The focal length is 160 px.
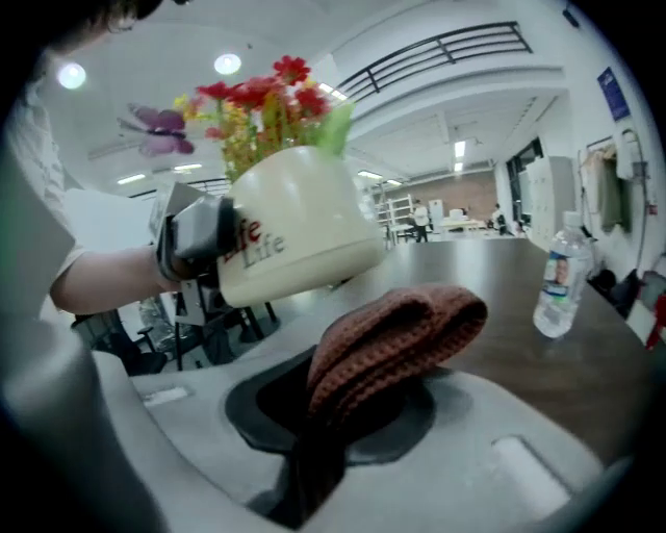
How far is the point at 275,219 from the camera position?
66 mm

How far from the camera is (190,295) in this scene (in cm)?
12.2

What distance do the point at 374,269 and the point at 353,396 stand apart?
0.635 m

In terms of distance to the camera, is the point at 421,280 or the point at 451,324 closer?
the point at 451,324

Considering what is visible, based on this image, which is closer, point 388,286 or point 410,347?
point 410,347

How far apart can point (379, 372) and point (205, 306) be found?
0.528 ft

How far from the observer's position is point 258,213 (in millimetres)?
67

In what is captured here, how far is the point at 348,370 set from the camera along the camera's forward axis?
64 millimetres

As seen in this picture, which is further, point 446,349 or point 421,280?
point 421,280

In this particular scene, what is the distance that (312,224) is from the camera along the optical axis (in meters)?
0.066

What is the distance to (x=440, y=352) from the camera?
56 millimetres

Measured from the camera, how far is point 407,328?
0.200ft

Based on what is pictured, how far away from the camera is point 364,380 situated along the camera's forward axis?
0.063m

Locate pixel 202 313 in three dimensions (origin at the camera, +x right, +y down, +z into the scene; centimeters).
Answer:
(-13.3, 4.5, 12.7)

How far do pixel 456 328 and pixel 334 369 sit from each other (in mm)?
58

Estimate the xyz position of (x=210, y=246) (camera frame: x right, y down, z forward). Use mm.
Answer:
(-53, -10, 56)

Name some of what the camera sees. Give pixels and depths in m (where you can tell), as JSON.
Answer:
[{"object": "flower pot", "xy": [298, 223], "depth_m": 0.065}, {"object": "folded brown cloth", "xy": [396, 337]}]

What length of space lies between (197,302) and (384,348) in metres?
0.170
